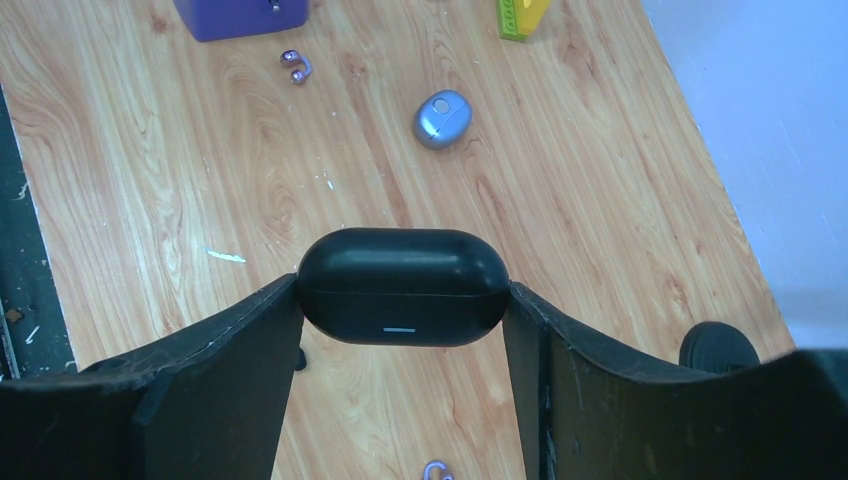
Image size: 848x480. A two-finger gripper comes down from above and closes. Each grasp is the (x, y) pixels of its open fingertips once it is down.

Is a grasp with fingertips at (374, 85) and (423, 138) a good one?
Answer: No

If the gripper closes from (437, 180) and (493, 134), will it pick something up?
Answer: No

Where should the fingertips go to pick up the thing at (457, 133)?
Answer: [[414, 99], [463, 149]]

